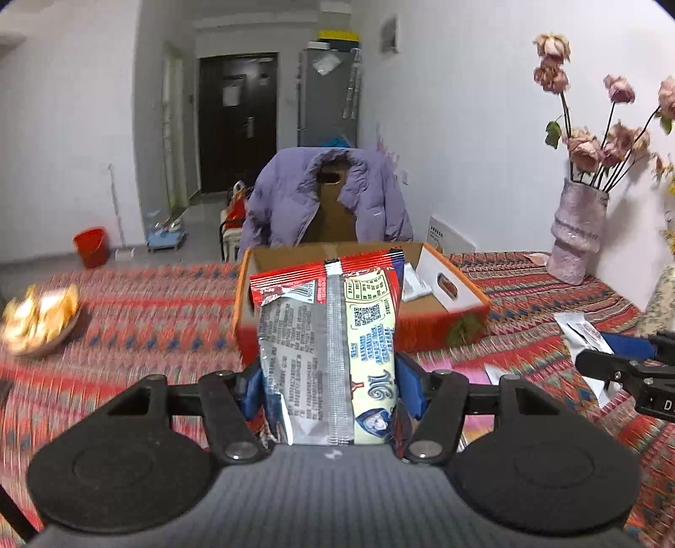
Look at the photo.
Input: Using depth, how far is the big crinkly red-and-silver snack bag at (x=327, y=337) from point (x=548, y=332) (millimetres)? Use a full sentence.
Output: Measured in 3D, the distance from the big crinkly red-and-silver snack bag at (x=327, y=337) to point (x=548, y=332) is 479 mm.
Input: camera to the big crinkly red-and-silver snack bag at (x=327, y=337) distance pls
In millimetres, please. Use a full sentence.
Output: Measured from the camera, the big crinkly red-and-silver snack bag at (x=327, y=337) is 129 mm away.
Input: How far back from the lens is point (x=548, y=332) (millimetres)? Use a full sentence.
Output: The picture puts point (x=548, y=332) at a depth of 437 mm.
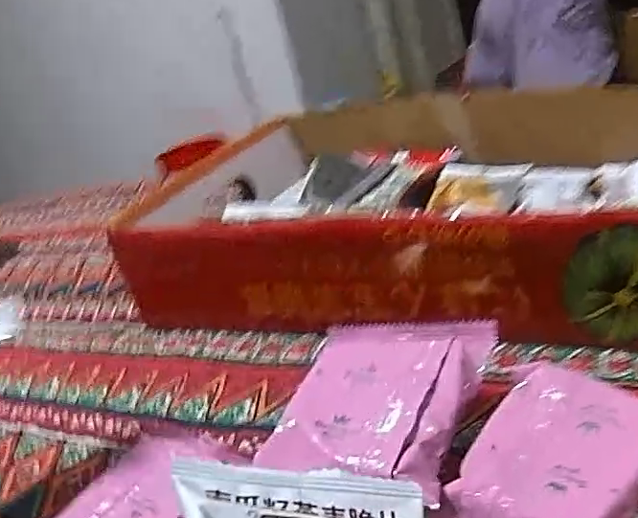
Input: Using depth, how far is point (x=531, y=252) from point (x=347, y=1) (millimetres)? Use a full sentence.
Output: Measured in 3D, the distance from point (x=531, y=252) to point (x=347, y=1) is 3281 mm.
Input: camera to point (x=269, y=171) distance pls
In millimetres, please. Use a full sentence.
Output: Measured from the camera, point (x=269, y=171) is 552 mm away.
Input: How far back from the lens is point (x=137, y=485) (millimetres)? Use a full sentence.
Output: The picture puts point (x=137, y=485) at a depth of 266 mm.
